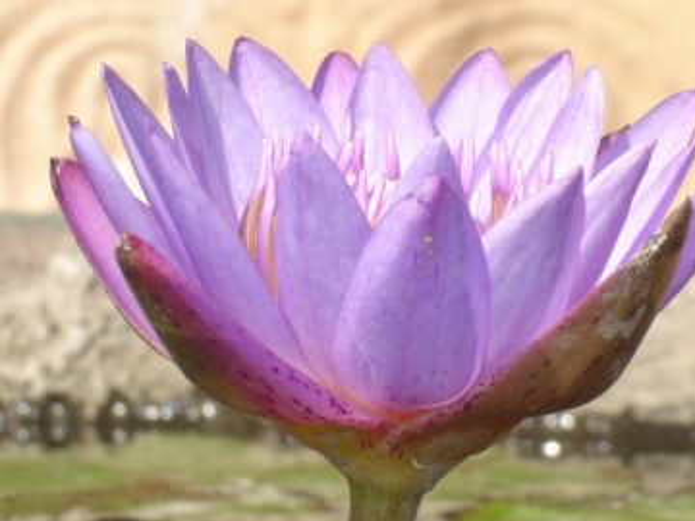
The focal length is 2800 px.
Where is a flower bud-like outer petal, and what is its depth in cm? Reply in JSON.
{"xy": [560, 356], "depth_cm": 39.2}
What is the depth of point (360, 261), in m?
0.384
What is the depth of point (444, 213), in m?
0.380
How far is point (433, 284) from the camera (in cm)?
38.3
